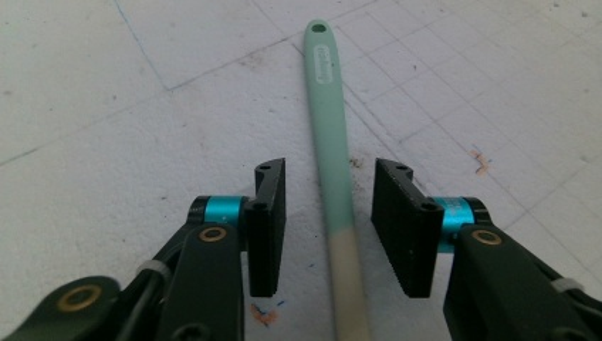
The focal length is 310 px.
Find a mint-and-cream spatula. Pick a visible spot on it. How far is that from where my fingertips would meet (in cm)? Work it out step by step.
Where the fingertips would meet: at (327, 190), depth ≈ 11.4 cm
Mint-and-cream spatula: at (334, 162), depth ≈ 11.8 cm
Forward = object depth - fingertip depth = 11.8 - 11.4 = 0.4 cm
Right of the fingertips ≈ 0.3 cm
Down from the fingertips ≈ -1.0 cm
Total distance = √(forward² + right² + down²) = √(0.4² + 0.3² + (-1.0)²) = 1.1 cm
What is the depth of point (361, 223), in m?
0.110
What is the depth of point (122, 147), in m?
0.126
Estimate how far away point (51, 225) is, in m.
0.110
